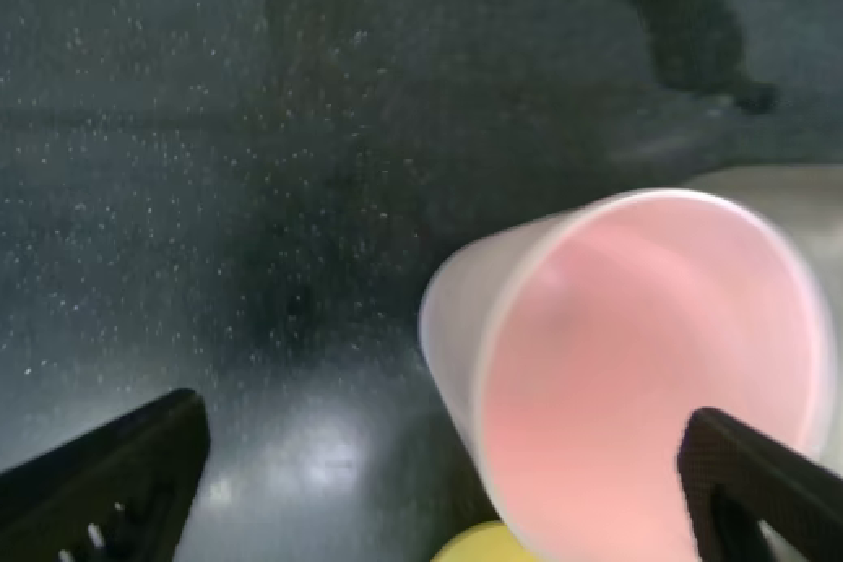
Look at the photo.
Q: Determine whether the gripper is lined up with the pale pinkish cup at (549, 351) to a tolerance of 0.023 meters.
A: no
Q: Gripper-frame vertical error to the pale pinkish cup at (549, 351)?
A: down by 0.032 meters
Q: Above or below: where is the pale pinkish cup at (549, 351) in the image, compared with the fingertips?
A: above
